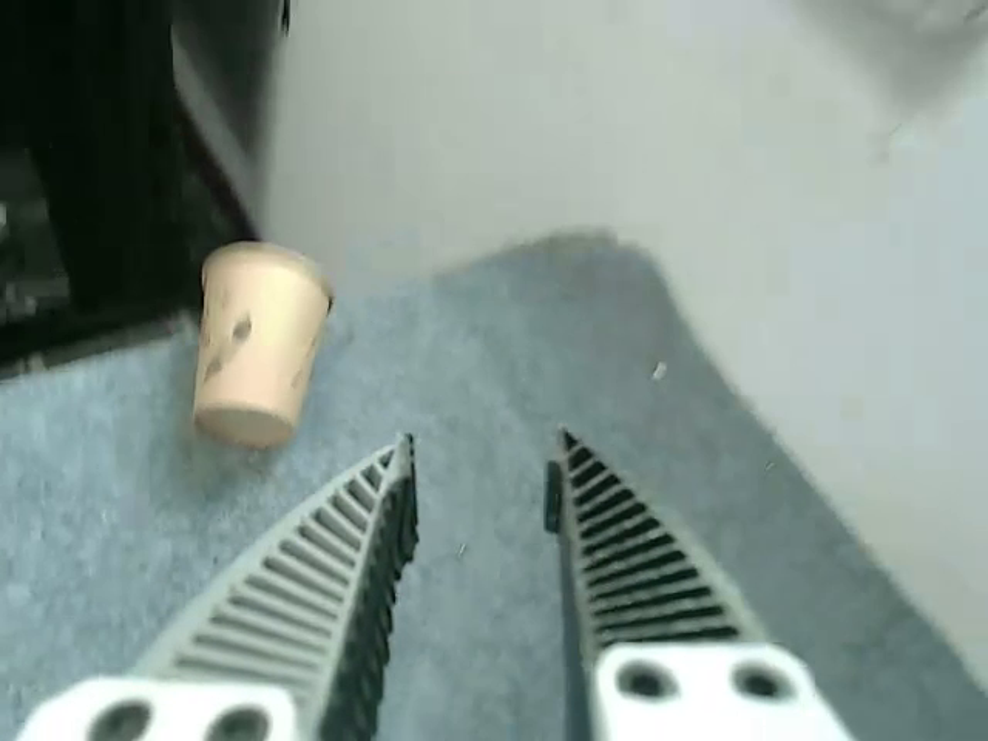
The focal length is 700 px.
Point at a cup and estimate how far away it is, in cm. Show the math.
Position in the image: (253, 346)
Opposite edges: (200, 341), (317, 348)
Apparent span = √((317 - 200)² + (348 - 341)²) = 117 px
Real span ≈ 5.8 cm
Distance = focal length · real span / apparent span = 700 · 5.8 / 117 = 34.7 cm
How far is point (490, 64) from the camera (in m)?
0.610
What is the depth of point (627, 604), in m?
0.090
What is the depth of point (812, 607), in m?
0.443
